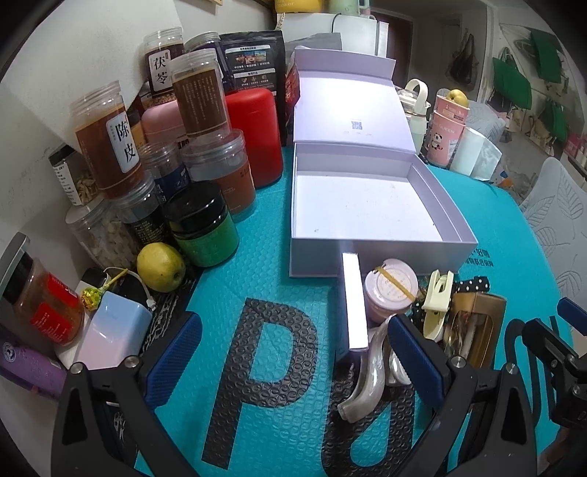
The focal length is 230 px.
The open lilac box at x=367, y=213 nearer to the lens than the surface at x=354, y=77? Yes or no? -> yes
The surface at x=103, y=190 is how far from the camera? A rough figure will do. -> 7 inches
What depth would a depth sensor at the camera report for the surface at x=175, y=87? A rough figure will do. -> 7 inches
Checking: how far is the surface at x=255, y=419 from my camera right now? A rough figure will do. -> 6 inches
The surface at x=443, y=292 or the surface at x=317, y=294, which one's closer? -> the surface at x=443, y=292
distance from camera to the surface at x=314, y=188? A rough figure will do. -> 14 inches
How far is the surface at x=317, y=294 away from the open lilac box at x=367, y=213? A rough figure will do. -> 6 inches
